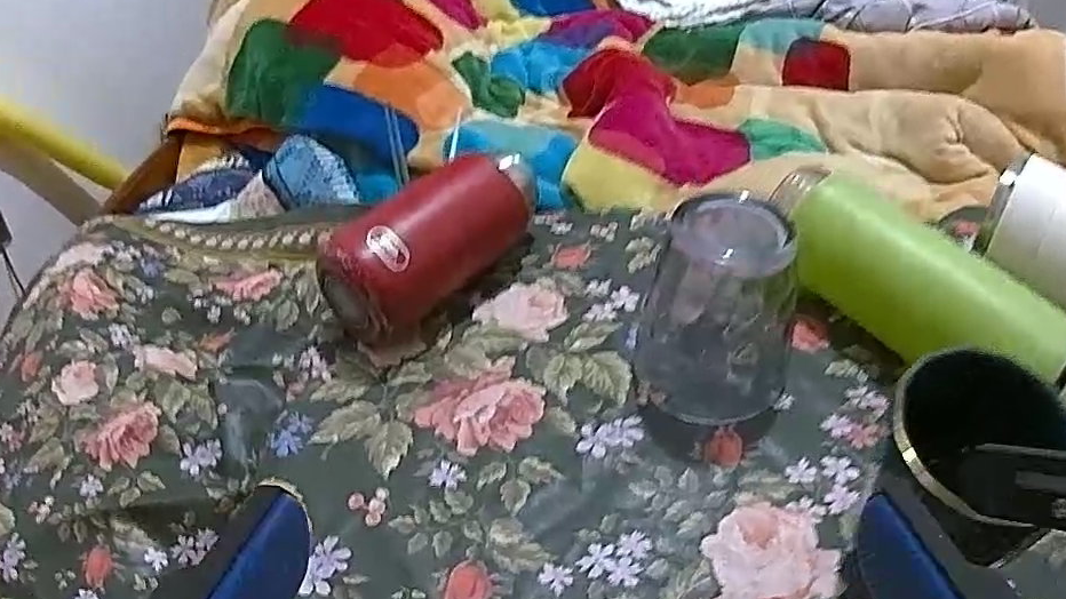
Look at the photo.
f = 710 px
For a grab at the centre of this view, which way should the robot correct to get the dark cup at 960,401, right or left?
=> Right.
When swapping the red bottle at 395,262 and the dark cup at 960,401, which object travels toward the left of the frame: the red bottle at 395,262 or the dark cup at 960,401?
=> The dark cup.
